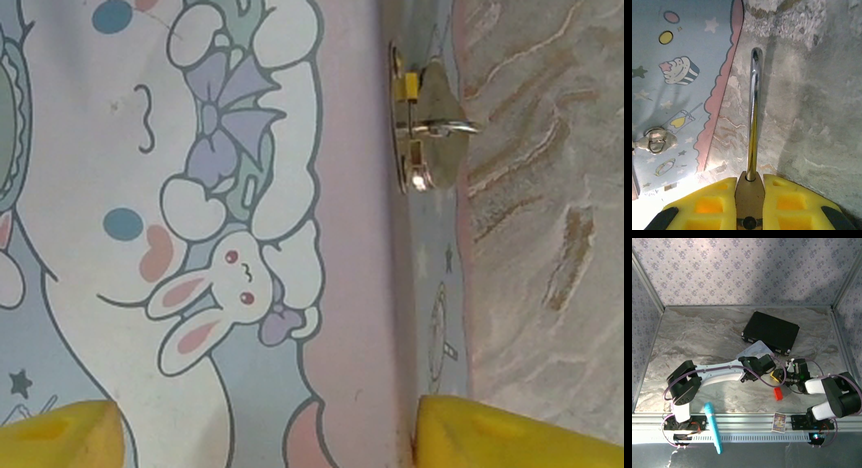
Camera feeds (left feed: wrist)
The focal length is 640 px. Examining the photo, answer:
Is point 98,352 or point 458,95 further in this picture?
point 458,95

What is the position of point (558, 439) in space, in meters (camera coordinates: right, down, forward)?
(0.028, 0.024, 0.078)

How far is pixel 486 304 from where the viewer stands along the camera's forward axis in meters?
0.157

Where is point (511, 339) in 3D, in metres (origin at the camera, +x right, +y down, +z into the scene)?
(0.047, 0.024, 0.156)

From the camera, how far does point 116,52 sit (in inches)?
3.98

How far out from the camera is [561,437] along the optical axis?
3.11 inches

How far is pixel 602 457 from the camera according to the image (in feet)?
0.244

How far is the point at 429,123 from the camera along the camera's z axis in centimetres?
10.1

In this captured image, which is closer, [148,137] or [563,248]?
[148,137]

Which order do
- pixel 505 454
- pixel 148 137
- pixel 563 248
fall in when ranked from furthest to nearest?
pixel 563 248, pixel 148 137, pixel 505 454

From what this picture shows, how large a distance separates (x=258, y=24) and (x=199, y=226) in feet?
0.104

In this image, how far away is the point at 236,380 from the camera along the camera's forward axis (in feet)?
0.324

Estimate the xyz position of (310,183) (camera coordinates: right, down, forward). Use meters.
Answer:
(0.000, -0.007, 0.090)

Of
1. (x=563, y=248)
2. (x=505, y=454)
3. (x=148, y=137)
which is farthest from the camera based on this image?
(x=563, y=248)

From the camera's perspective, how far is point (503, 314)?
0.156 metres

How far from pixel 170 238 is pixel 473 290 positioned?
84 millimetres

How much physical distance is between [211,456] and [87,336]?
3.0 centimetres

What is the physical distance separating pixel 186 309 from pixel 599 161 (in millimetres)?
97

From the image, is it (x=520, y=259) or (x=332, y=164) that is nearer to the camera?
(x=332, y=164)

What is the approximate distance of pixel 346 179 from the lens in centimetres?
8.9

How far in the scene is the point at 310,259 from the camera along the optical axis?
92mm

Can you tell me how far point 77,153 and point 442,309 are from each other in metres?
0.072
